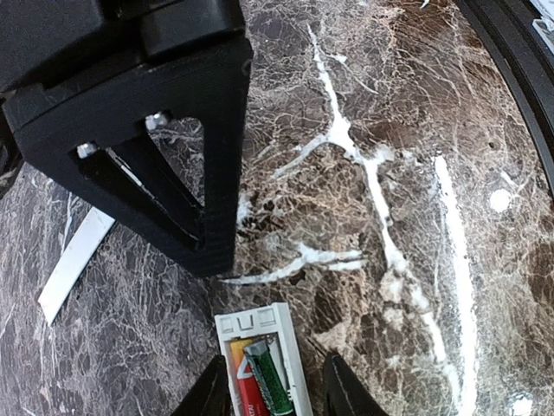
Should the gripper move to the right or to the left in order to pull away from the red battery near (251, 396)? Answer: Right.
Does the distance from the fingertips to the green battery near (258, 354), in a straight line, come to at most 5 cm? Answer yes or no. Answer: Yes.
